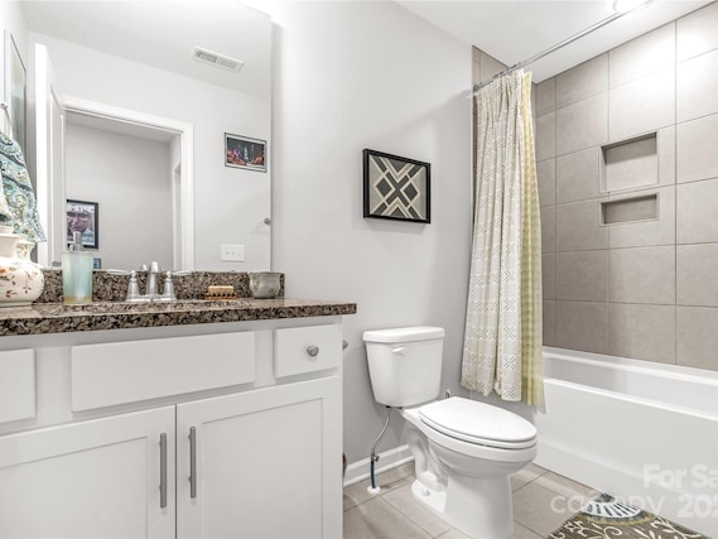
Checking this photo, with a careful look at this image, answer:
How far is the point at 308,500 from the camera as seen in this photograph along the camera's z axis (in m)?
1.15

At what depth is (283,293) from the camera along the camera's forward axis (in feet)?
5.62

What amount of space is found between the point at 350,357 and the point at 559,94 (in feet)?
7.78

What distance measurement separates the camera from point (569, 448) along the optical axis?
1.88m

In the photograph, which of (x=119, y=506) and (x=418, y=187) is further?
(x=418, y=187)

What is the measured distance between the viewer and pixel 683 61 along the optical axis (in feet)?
7.04

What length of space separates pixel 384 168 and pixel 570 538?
1.74 m

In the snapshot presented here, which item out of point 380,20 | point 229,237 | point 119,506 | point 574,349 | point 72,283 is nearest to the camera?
point 119,506

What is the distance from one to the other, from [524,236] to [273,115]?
4.52 feet

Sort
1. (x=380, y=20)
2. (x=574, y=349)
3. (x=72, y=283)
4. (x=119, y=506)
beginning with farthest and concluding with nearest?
(x=574, y=349)
(x=380, y=20)
(x=72, y=283)
(x=119, y=506)

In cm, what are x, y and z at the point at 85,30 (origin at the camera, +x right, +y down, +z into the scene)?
(-93, -82, 138)

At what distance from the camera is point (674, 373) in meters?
2.15

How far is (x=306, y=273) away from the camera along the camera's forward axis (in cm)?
179

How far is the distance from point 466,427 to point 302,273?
92cm

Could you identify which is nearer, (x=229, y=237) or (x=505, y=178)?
(x=229, y=237)

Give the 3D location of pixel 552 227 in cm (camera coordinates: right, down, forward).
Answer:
(139, -30, 281)

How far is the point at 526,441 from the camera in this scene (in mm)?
1366

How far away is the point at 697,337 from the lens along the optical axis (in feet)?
6.84

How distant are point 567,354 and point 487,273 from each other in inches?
38.8

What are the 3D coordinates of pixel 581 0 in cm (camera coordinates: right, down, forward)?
(114, -138, 201)

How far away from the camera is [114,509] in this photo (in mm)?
875

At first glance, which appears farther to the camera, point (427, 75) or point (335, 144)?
point (427, 75)

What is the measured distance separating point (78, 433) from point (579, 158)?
116 inches
